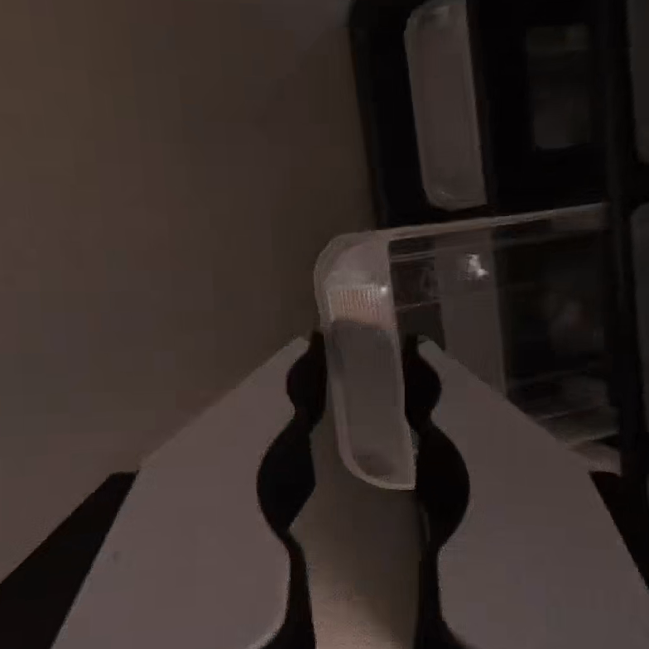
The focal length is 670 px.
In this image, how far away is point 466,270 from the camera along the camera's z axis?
168mm

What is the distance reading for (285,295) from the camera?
23.6 cm

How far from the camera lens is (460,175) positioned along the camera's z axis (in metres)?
0.19

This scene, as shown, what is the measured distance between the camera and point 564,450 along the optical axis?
0.10 meters

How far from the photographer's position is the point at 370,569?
0.25 metres

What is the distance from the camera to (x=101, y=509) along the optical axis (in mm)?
89

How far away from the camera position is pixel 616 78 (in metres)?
0.14
